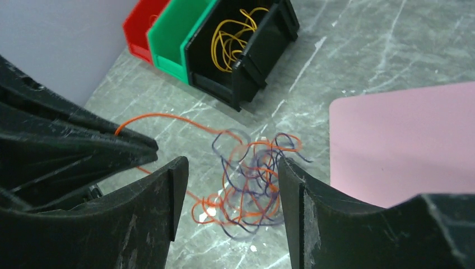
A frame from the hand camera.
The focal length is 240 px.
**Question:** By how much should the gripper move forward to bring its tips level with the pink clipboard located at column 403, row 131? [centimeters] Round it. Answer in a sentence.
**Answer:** The remaining forward travel before the fingers are even with the pink clipboard located at column 403, row 131 is 9 cm.

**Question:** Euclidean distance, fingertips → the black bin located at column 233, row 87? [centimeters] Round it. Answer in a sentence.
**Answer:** Measured from the fingertips, the black bin located at column 233, row 87 is 20 cm away.

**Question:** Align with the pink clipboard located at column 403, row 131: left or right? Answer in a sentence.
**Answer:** With respect to the fingers, the pink clipboard located at column 403, row 131 is located on the right.

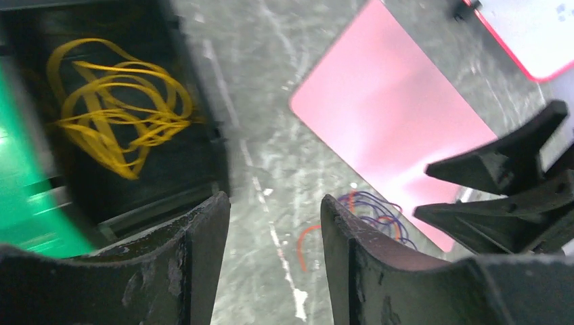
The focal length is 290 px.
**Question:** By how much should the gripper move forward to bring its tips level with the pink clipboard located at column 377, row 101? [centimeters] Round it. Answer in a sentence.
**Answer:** The remaining forward travel before the fingers are even with the pink clipboard located at column 377, row 101 is 23 cm.

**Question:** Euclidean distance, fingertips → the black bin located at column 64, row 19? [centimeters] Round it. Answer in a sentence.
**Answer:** Measured from the fingertips, the black bin located at column 64, row 19 is 21 cm away.

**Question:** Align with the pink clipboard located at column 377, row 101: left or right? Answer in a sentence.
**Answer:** With respect to the fingers, the pink clipboard located at column 377, row 101 is located on the right.

